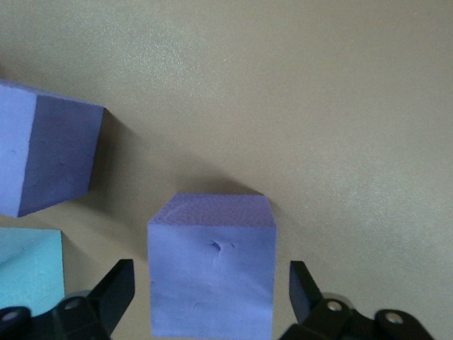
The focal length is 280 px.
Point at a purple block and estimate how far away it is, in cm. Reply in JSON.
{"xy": [211, 242], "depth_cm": 12.6}
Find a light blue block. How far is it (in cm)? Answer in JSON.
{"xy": [32, 283], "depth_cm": 16.7}
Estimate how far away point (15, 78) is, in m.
0.18
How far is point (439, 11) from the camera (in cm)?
16.1
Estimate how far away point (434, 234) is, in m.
0.18
